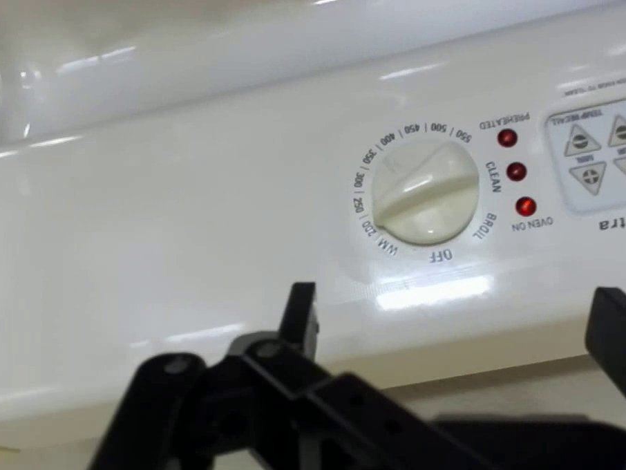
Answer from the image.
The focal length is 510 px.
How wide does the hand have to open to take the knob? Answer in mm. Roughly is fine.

50 millimetres

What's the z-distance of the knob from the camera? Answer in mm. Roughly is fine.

244 millimetres

